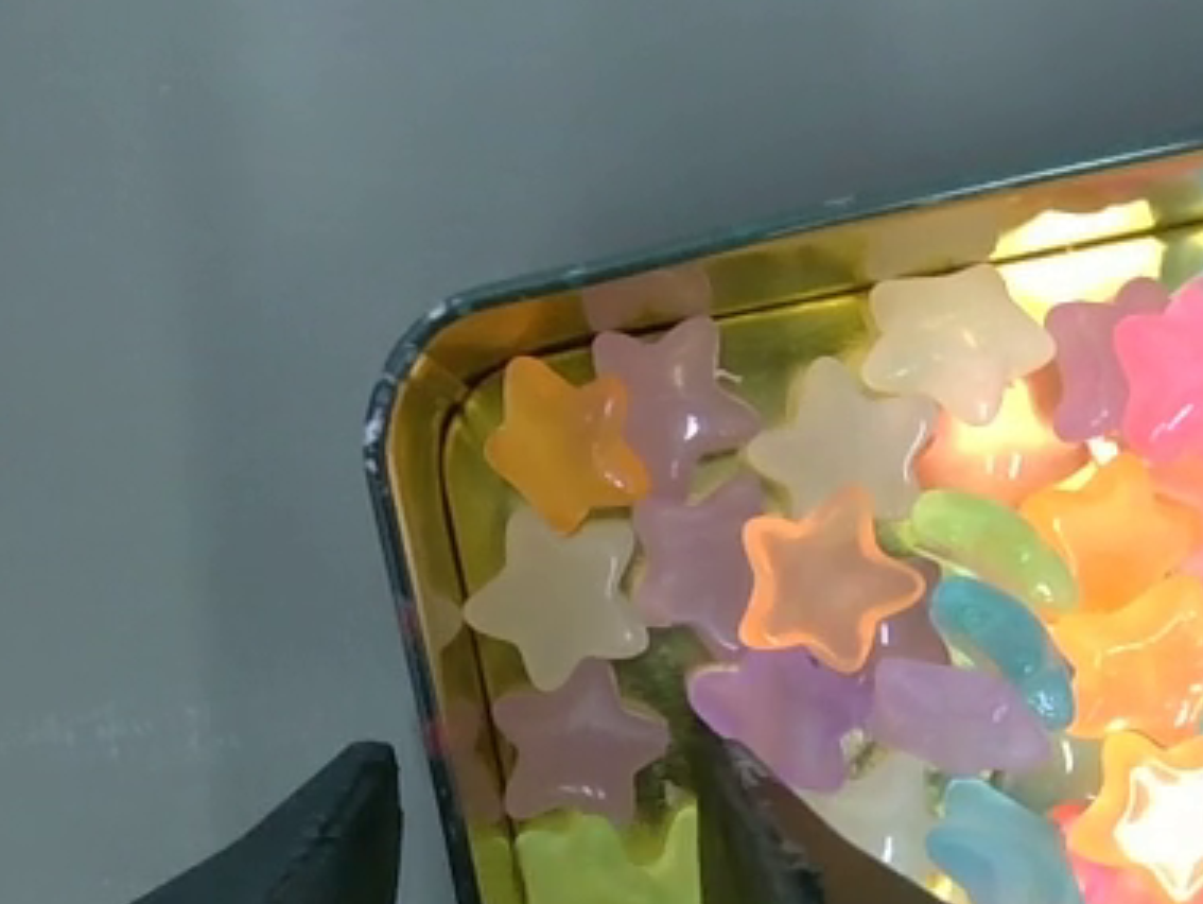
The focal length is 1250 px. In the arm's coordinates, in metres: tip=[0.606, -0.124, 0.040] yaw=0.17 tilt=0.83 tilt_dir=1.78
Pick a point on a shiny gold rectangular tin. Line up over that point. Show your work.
Shiny gold rectangular tin: pixel (1067, 233)
Where the gripper would land: (542, 770)
Error right in the image ≈ 0.056 m
Error up in the image ≈ 0.058 m
Image right, in the arm's axes = (cos(yaw), sin(yaw)) = (cos(0.17), sin(0.17)) = (0.986, 0.169)
Image up, in the arm's axes = (-sin(yaw), cos(yaw)) = (-0.169, 0.986)
Move = error right * image right + error up * image up = 0.056 * (0.986, 0.169) + 0.058 * (-0.169, 0.986) = (0.045, 0.067) m
Goal = tip + move = (0.606, -0.124) + (0.045, 0.067) = (0.651, -0.057) m
Distance to move = sqrt(0.045^2 + 0.067^2) = 0.081 m
Lined up before moving (within 0.02 m)? 0.081 >= 0.02, so no
